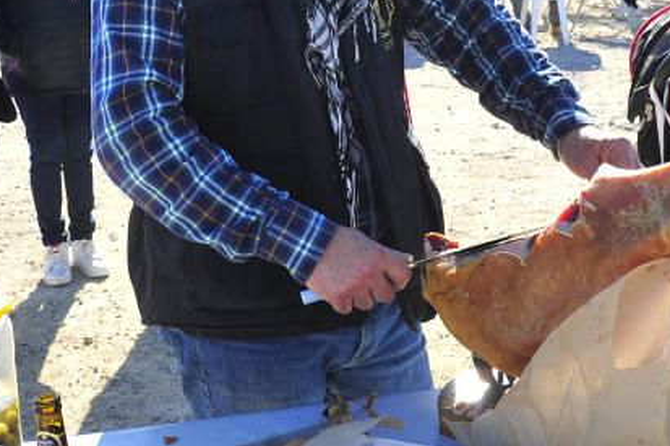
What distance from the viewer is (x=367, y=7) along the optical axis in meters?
2.33

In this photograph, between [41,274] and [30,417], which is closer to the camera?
[30,417]

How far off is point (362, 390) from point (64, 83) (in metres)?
3.65

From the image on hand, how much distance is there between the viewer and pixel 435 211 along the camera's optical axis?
2.52 meters

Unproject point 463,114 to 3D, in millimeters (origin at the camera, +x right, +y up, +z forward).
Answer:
(954, 809, 9364)

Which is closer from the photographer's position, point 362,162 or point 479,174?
point 362,162

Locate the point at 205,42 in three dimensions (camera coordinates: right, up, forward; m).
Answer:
(-0.22, 0.31, 2.16)

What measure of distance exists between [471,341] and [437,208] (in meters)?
0.49

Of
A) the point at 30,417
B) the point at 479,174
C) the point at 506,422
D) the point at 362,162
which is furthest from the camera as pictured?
the point at 479,174

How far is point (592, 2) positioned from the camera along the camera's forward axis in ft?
47.2

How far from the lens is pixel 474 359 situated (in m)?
2.19

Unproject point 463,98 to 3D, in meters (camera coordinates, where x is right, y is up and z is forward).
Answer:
(1.02, 0.99, 10.00)

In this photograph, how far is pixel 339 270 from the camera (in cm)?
198

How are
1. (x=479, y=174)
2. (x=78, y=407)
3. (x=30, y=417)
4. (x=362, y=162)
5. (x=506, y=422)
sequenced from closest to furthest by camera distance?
(x=506, y=422) < (x=362, y=162) < (x=30, y=417) < (x=78, y=407) < (x=479, y=174)

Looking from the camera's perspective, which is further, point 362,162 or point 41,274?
point 41,274

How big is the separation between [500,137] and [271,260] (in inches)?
261

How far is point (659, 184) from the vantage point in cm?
187

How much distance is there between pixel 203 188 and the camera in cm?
204

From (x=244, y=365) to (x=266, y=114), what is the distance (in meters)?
0.48

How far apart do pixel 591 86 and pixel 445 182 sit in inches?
115

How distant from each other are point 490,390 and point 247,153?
1.93 feet

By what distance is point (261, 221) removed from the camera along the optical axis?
202 centimetres

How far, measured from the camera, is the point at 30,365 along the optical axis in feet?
17.1
